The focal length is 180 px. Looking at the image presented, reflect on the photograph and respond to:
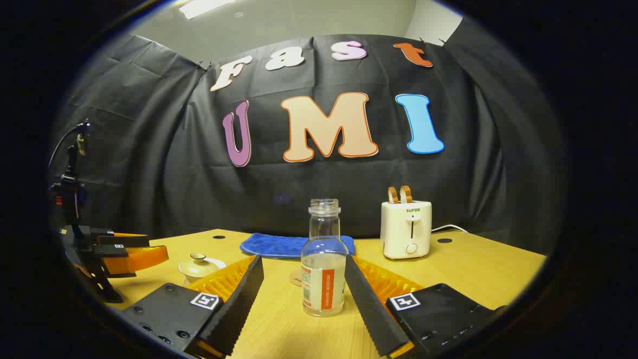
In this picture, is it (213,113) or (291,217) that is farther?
(213,113)

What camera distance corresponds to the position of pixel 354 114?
0.61m

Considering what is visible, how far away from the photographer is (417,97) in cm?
54.7

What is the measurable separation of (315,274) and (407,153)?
1.801 ft

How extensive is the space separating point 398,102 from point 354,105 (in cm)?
17.9

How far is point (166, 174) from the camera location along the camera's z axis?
2.222 ft

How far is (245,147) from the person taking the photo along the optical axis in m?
0.70

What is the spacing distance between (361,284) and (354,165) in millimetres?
537

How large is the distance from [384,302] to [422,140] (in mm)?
628

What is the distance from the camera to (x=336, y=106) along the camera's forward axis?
63.2 cm

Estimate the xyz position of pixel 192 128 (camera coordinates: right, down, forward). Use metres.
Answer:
(-0.734, -0.345, 0.775)

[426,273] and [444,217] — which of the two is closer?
[426,273]

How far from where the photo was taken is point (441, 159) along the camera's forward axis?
1.686 feet

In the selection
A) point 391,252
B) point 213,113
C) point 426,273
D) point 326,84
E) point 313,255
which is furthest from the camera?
point 213,113

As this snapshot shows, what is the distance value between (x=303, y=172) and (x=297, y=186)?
0.205 feet

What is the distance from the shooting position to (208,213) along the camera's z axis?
76.8 centimetres

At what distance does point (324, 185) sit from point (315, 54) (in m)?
0.79

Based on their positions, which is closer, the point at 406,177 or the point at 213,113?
the point at 406,177

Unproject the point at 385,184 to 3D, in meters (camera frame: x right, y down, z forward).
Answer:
(0.230, 0.017, 0.573)

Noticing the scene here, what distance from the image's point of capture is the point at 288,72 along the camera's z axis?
2.384 ft

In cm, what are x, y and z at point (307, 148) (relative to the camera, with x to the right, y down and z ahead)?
(-4.4, -13.2, 64.8)

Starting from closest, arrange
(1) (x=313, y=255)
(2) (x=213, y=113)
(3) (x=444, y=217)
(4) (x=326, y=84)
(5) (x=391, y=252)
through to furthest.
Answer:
(1) (x=313, y=255) < (5) (x=391, y=252) < (3) (x=444, y=217) < (4) (x=326, y=84) < (2) (x=213, y=113)

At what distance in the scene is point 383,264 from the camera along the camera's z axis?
34.5cm
